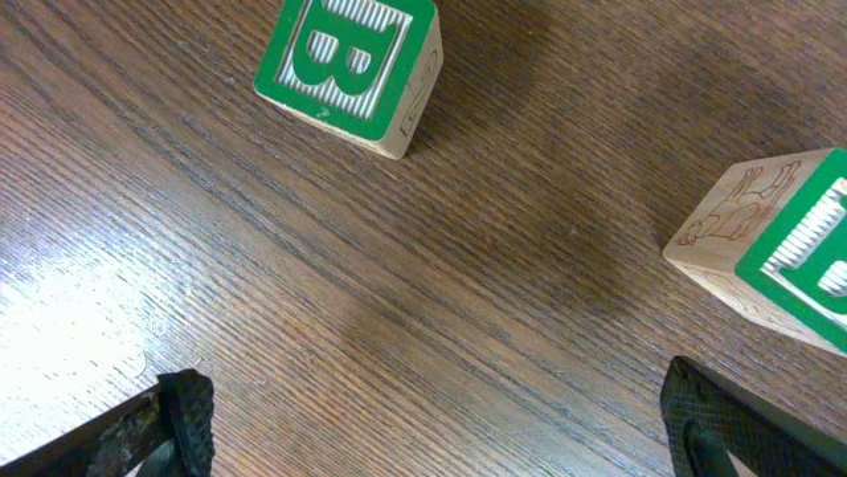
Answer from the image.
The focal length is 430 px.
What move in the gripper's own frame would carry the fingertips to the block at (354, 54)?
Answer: 1.4 cm to the left, 6.7 cm up, 2.4 cm forward.
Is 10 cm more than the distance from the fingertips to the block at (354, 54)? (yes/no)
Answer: Yes.
